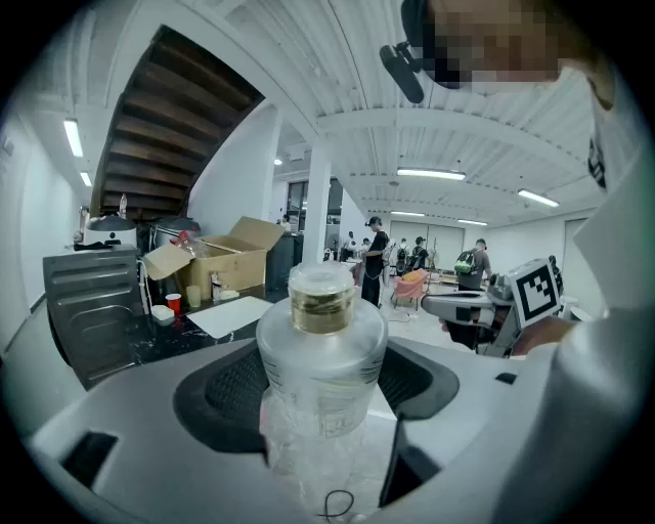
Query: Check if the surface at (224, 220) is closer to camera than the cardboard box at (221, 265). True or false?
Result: false
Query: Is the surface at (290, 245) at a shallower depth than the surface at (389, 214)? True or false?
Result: true
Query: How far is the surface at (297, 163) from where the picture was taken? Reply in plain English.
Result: Looking through the camera, the surface at (297, 163) is about 6.57 m away.
